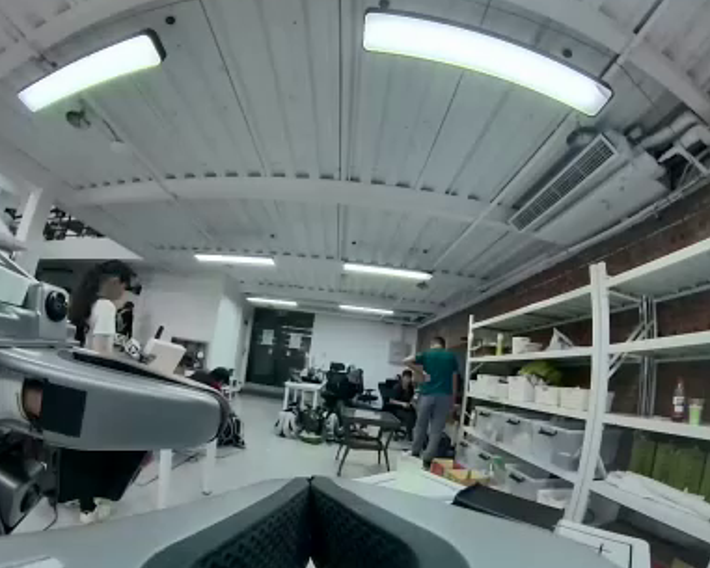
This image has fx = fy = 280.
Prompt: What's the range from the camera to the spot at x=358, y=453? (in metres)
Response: approximately 3.30m

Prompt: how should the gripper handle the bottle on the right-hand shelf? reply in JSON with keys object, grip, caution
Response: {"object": "bottle", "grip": "gentle side grasp around the body, kept upright", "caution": "avoid knocking the cup next to it"}

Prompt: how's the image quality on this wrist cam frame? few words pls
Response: Wide-angle distortion, slightly soft, blown-out ceiling lights

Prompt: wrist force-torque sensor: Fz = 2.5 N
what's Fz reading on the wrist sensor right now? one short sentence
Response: The wrist sensor reads an Fz of 2.5 N.

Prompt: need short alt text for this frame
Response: Robot's view of a workshop with storage shelves

